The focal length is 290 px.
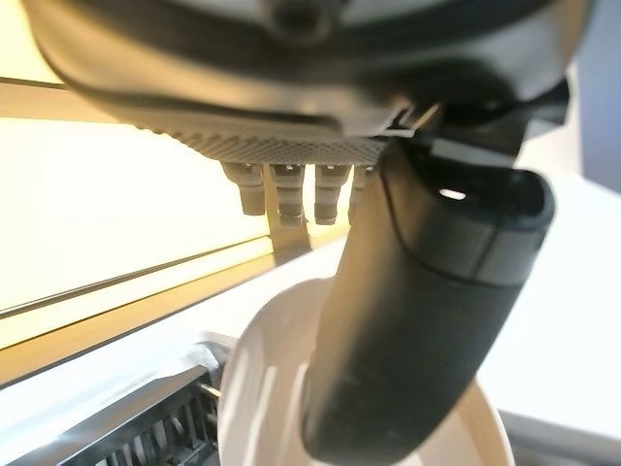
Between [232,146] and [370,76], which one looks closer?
[370,76]

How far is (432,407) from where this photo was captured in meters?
0.069

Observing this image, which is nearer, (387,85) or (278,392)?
(387,85)

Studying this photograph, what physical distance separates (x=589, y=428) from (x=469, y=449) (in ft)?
0.238

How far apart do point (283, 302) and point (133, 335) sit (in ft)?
0.816

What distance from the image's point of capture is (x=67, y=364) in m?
0.290

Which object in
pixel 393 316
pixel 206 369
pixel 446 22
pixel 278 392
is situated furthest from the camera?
pixel 206 369

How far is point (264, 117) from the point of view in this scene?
6.1 centimetres

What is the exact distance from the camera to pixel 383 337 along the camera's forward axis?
0.210 ft

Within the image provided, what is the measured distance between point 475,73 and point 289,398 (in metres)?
0.220

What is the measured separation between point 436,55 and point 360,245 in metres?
0.038

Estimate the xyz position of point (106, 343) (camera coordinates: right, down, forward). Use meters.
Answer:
(-0.240, 0.107, 0.325)

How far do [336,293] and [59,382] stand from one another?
32.6 cm

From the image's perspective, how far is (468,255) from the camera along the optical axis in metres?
0.051

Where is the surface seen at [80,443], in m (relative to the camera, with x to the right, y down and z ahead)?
(-0.181, 0.146, 0.216)

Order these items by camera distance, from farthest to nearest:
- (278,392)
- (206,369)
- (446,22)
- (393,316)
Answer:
(206,369)
(278,392)
(393,316)
(446,22)

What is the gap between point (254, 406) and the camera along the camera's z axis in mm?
218

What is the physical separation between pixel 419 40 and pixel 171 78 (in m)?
0.042

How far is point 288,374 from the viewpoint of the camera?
0.216 meters

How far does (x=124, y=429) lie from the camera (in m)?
0.234

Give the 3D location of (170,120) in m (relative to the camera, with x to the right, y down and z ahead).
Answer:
(-0.032, -0.026, 0.062)

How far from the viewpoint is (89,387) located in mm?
263
